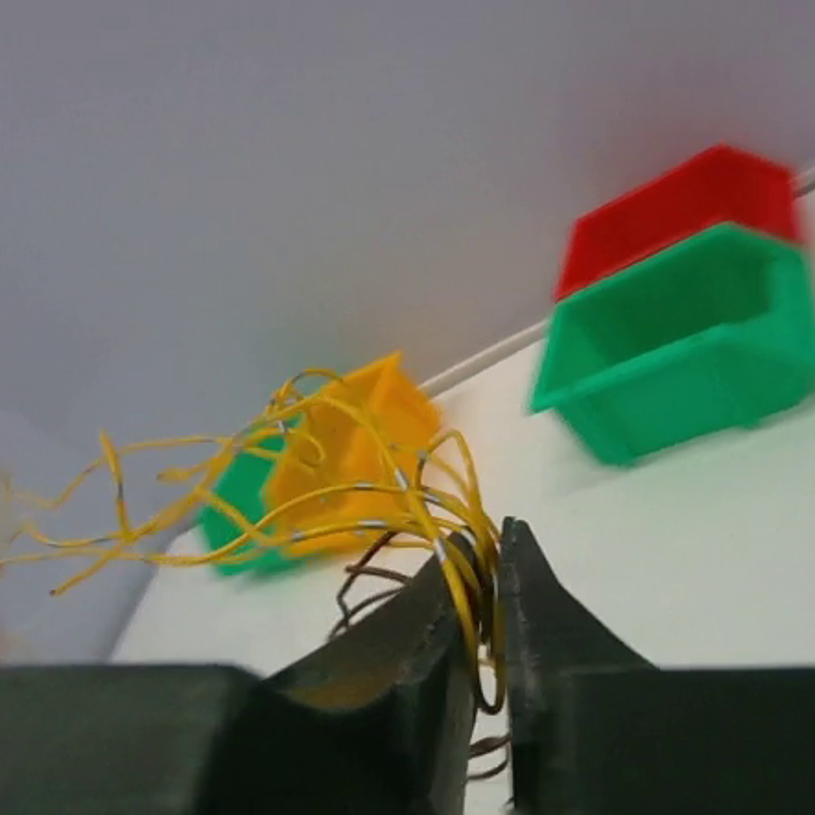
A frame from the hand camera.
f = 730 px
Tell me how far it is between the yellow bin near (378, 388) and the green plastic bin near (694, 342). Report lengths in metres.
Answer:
0.334 m
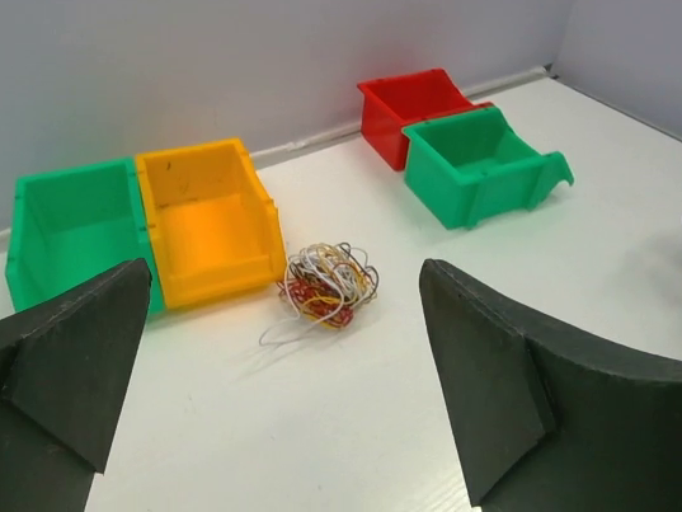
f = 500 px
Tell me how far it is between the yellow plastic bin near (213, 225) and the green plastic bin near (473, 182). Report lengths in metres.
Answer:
0.290 m
